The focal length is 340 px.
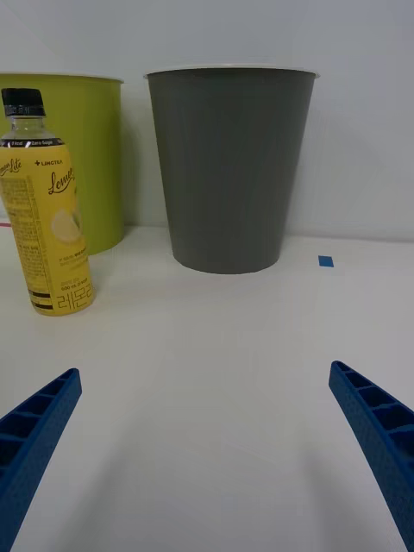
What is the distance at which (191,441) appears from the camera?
0.711ft

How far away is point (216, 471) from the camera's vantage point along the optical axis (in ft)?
0.651

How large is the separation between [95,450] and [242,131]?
0.317 meters

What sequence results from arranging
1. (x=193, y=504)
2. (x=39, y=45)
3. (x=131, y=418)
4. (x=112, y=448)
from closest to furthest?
(x=193, y=504) < (x=112, y=448) < (x=131, y=418) < (x=39, y=45)

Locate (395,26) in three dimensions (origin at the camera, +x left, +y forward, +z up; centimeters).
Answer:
(-24.8, 44.0, 32.9)

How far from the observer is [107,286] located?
0.408m

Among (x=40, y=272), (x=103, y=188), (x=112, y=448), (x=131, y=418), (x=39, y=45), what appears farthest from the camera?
(x=39, y=45)

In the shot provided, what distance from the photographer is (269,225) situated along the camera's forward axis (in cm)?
42.5

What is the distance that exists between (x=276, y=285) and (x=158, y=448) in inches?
9.92

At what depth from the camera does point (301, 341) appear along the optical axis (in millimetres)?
312

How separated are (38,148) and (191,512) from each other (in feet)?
0.941

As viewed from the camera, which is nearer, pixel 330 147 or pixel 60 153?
pixel 60 153

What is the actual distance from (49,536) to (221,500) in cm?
8.8

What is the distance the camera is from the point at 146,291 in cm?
39.7

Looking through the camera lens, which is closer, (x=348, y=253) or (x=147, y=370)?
(x=147, y=370)

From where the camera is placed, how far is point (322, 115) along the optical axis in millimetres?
497

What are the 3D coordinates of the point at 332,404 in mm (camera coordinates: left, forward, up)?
(-92, 244, -93)

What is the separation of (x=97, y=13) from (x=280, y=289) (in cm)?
47.3

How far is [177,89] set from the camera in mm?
345

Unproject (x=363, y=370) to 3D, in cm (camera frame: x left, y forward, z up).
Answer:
(-13.0, 27.6, -7.7)

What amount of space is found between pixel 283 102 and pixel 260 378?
277mm

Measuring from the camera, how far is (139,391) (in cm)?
25.6

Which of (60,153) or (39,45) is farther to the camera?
(39,45)
